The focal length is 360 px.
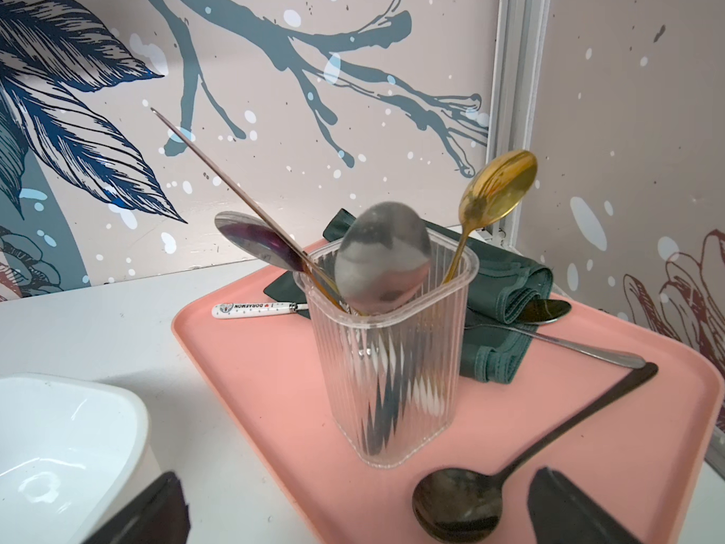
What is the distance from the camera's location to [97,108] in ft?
1.369

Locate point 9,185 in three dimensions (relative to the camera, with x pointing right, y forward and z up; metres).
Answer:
(-0.434, 0.434, 0.098)

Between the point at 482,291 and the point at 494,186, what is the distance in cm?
13.0

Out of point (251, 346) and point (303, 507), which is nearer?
point (303, 507)

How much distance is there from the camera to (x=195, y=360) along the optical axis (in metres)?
0.304

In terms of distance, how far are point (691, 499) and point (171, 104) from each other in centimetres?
56.1

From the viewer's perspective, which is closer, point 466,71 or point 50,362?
point 50,362

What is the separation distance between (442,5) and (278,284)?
372 mm

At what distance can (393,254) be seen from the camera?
146mm

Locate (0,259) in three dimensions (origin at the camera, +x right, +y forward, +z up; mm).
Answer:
(-480, 465, 15)

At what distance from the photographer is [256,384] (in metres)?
0.284

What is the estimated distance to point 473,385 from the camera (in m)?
0.266

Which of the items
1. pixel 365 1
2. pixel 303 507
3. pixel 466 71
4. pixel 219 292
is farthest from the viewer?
pixel 466 71

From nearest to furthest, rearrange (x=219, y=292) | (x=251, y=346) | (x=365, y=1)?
(x=251, y=346) < (x=219, y=292) < (x=365, y=1)

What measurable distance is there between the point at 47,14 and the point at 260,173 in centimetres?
25.4

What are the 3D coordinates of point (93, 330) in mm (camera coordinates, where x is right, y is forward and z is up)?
(-279, 363, -57)

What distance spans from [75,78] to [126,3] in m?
0.098

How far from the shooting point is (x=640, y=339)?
288 mm

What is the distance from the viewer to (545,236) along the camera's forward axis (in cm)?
46.9

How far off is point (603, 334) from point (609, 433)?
0.095m

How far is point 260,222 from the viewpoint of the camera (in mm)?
191

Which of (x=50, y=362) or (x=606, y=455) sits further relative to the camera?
(x=50, y=362)

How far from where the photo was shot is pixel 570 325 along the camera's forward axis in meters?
0.312
